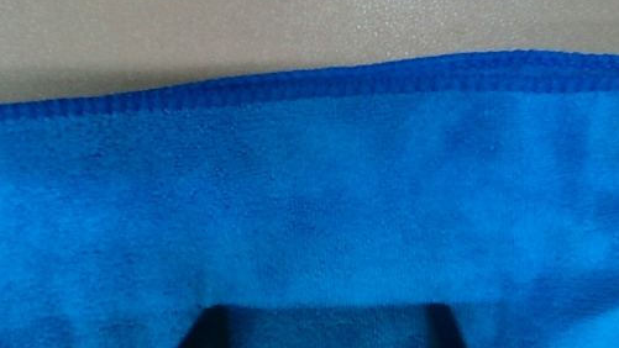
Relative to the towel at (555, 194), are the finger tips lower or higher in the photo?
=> Lower.
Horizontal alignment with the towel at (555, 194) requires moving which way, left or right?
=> Right.
